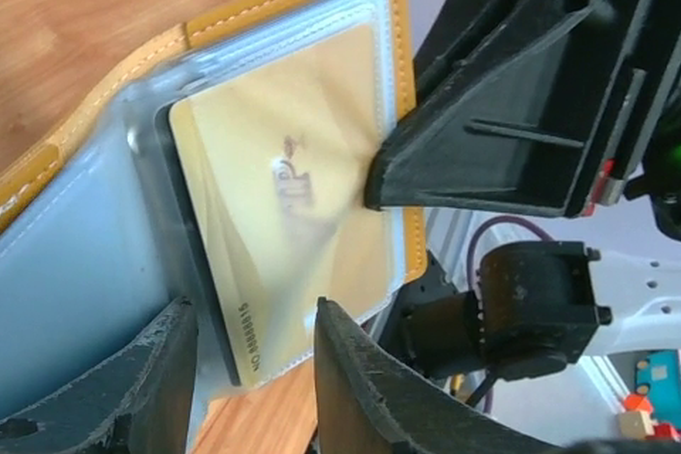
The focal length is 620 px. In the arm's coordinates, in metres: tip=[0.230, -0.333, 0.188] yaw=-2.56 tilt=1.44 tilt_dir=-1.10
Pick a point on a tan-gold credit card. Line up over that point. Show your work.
Tan-gold credit card: pixel (292, 234)
Spot straight below the gripper: (255, 310)
Error right in the picture ≈ -0.001 m
Error up in the picture ≈ 0.014 m
Picture right, in the arm's axes = (cos(yaw), sin(yaw)) = (cos(-2.56), sin(-2.56)) = (-0.836, -0.549)
Picture up, in the arm's axes = (-sin(yaw), cos(yaw)) = (0.549, -0.836)
Move = error right × picture right + error up × picture up = -0.001 × (-0.836, -0.549) + 0.014 × (0.549, -0.836) = (0.009, -0.011) m
Goal = tip + move = (0.230, -0.333) + (0.009, -0.011) = (0.239, -0.344) m
Length of the move = √(0.009² + (-0.011)²) = 0.014 m
Lined up before the move (within 0.02 m)? 0.014 < 0.02, so yes
